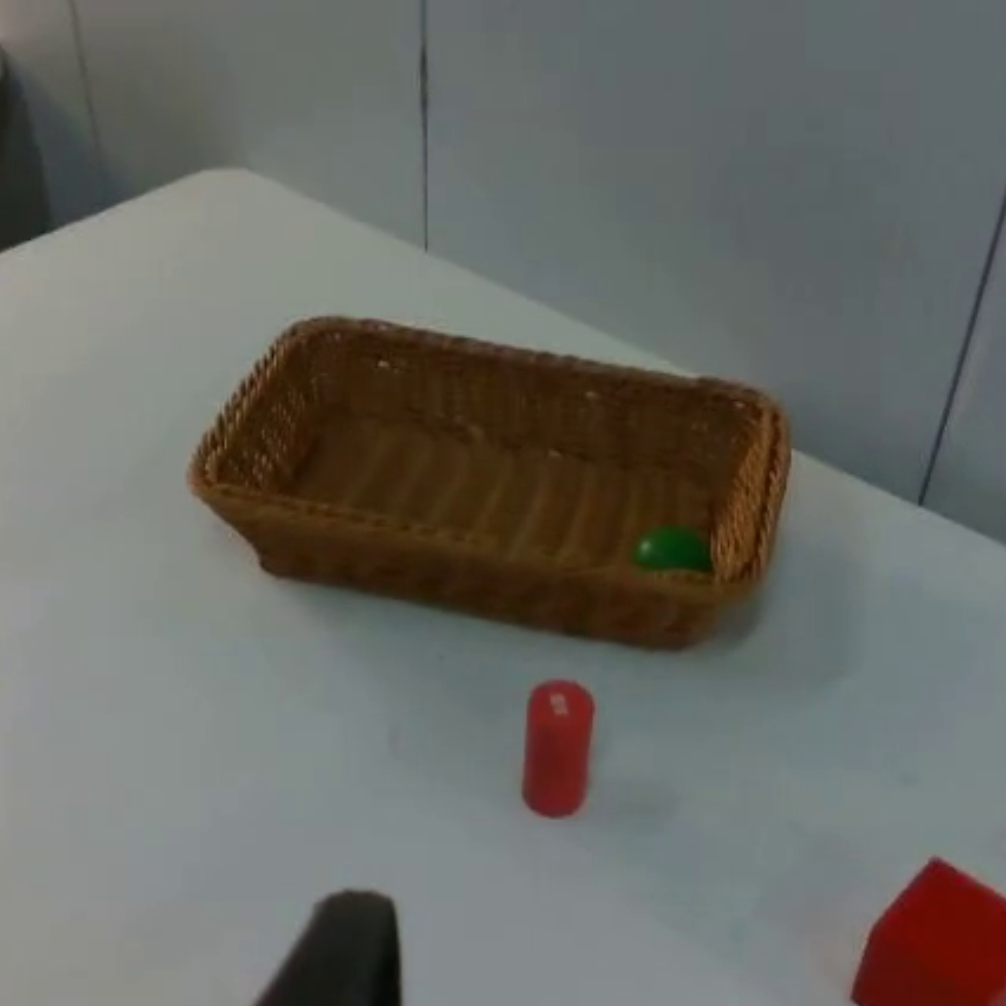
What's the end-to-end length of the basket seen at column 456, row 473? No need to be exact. Physically, the basket seen at column 456, row 473 is about 12 inches in length.
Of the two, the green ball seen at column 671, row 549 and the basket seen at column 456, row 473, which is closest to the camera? Between the green ball seen at column 671, row 549 and the basket seen at column 456, row 473, the one closer to the camera is the green ball.
